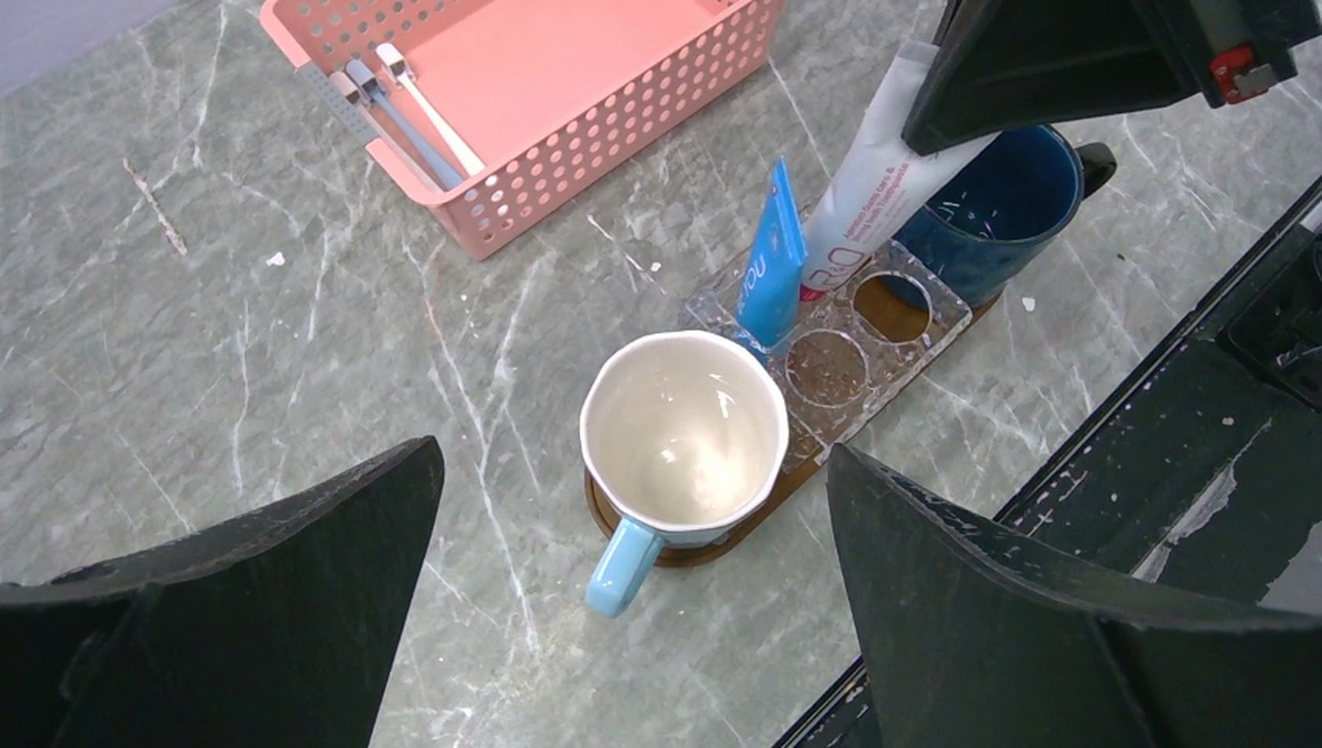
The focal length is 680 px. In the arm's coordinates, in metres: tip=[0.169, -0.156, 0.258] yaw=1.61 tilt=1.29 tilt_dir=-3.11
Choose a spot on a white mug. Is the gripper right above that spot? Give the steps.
White mug: pixel (682, 419)
Going straight down, the gripper lands at: (644, 543)
Gap right in the image ~ 0.017 m
Gap up in the image ~ 0.068 m
Image right, in the arm's axes = (cos(yaw), sin(yaw)) = (cos(1.61), sin(1.61)) = (-0.039, 0.999)
Image up, in the arm's axes = (-sin(yaw), cos(yaw)) = (-0.999, -0.039)
Move = gap right * image right + gap up * image up = 0.017 * (-0.039, 0.999) + 0.068 * (-0.999, -0.039) = (-0.069, 0.014) m
Target = tip + move = (0.169, -0.156) + (-0.069, 0.014) = (0.100, -0.142) m
Distance to move = sqrt((-0.069)**2 + 0.014**2) = 0.070 m
Lined up (within 0.02 m)? 0.070 >= 0.02, so no
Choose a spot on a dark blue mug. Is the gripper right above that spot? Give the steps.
Dark blue mug: pixel (989, 240)
Going straight down, the gripper lands at: (644, 543)
Gap right in the image ~ 0.164 m
Gap up in the image ~ 0.147 m
Image right, in the arm's axes = (cos(yaw), sin(yaw)) = (cos(1.61), sin(1.61)) = (-0.039, 0.999)
Image up, in the arm's axes = (-sin(yaw), cos(yaw)) = (-0.999, -0.039)
Move = gap right * image right + gap up * image up = 0.164 * (-0.039, 0.999) + 0.147 * (-0.999, -0.039) = (-0.153, 0.158) m
Target = tip + move = (0.169, -0.156) + (-0.153, 0.158) = (0.016, 0.002) m
Distance to move = sqrt((-0.153)**2 + 0.158**2) = 0.220 m
Lined up (within 0.02 m)? 0.220 >= 0.02, so no
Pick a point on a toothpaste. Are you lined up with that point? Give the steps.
Toothpaste: pixel (769, 295)
Going straight down, the gripper lands at: (644, 543)
Gap right in the image ~ 0.053 m
Gap up in the image ~ 0.107 m
Image right, in the arm's axes = (cos(yaw), sin(yaw)) = (cos(1.61), sin(1.61)) = (-0.039, 0.999)
Image up, in the arm's axes = (-sin(yaw), cos(yaw)) = (-0.999, -0.039)
Move = gap right * image right + gap up * image up = 0.053 * (-0.039, 0.999) + 0.107 * (-0.999, -0.039) = (-0.109, 0.049) m
Target = tip + move = (0.169, -0.156) + (-0.109, 0.049) = (0.060, -0.107) m
Distance to move = sqrt((-0.109)**2 + 0.049**2) = 0.120 m
Lined up (within 0.02 m)? 0.120 >= 0.02, so no
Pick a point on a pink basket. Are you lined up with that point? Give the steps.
Pink basket: pixel (562, 78)
Going straight down, the gripper lands at: (644, 543)
Gap right in the image ~ -0.070 m
Gap up in the image ~ 0.363 m
Image right, in the arm's axes = (cos(yaw), sin(yaw)) = (cos(1.61), sin(1.61)) = (-0.039, 0.999)
Image up, in the arm's axes = (-sin(yaw), cos(yaw)) = (-0.999, -0.039)
Move = gap right * image right + gap up * image up = -0.070 * (-0.039, 0.999) + 0.363 * (-0.999, -0.039) = (-0.360, -0.084) m
Target = tip + move = (0.169, -0.156) + (-0.360, -0.084) = (-0.191, -0.240) m
Distance to move = sqrt((-0.360)**2 + (-0.084)**2) = 0.370 m
Lined up (within 0.02 m)? 0.370 >= 0.02, so no
